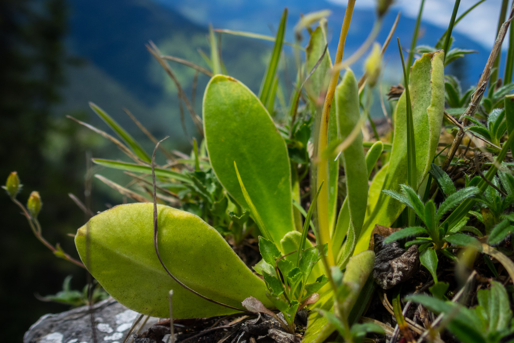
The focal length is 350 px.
The physical width of the pale yellow-green leaf located at column 177, row 252 comes out to 2 centimeters.
The camera sees the thin curved dry stalk located at column 156, row 233 at a depth of 7 centimeters.
